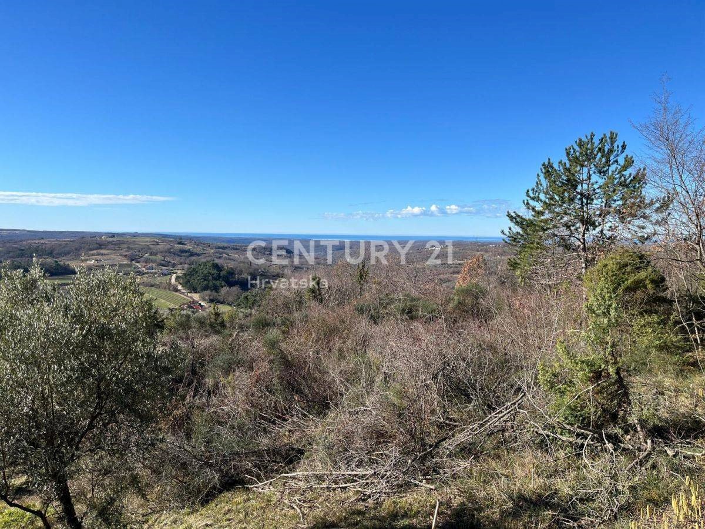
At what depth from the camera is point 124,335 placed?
5.26 metres

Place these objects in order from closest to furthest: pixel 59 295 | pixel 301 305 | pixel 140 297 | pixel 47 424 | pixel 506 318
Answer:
pixel 47 424 < pixel 59 295 < pixel 140 297 < pixel 506 318 < pixel 301 305

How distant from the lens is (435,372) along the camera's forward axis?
648 cm

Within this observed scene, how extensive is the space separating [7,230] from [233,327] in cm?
9010

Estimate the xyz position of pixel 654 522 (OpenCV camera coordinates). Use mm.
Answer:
(2827, 2414, 3197)

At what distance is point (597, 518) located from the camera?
3547mm

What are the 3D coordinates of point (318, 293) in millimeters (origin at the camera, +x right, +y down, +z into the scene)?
(-1928, 1598, 19141)

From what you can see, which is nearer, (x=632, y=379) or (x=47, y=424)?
(x=47, y=424)

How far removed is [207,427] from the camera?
7188mm

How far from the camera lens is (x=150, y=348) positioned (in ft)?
18.5

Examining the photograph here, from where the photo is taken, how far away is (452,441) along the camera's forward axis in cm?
525

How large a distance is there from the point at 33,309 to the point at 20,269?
197 centimetres

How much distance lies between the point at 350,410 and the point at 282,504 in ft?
5.72

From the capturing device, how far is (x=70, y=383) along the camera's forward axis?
445 cm

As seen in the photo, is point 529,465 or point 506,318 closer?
point 529,465

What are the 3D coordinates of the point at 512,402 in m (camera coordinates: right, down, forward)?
(2.50, 2.15, 5.32)

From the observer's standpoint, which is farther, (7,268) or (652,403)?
(7,268)

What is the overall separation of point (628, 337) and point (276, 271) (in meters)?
34.1

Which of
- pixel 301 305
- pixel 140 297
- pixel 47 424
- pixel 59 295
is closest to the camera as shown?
pixel 47 424

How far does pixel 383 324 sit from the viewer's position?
11.5 metres

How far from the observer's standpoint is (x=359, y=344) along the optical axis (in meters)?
10.7

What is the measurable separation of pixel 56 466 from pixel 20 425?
2.17 feet

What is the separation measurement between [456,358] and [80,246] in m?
45.7
